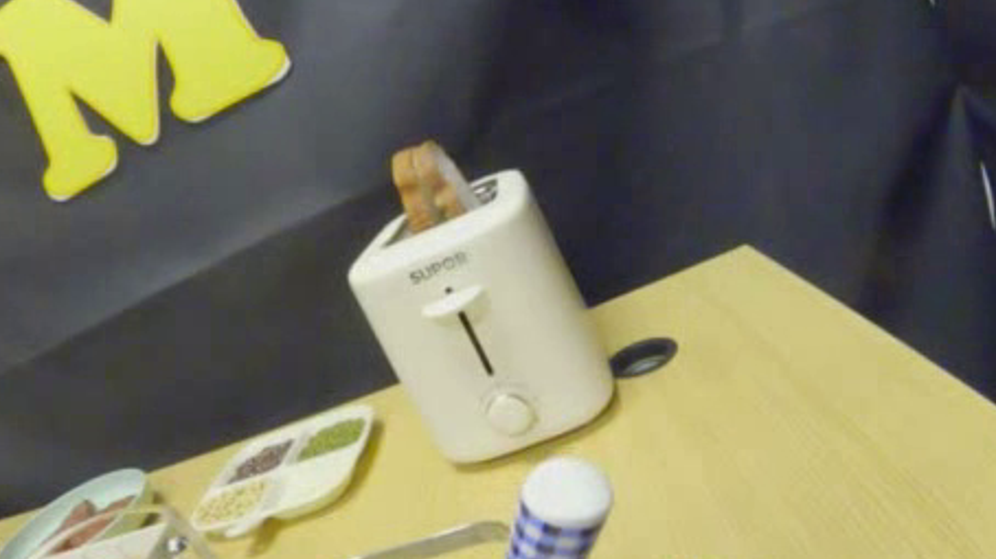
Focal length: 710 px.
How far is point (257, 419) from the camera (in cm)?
75.2
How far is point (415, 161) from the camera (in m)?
0.46
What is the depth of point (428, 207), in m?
0.45
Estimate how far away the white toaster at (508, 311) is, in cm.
42.3
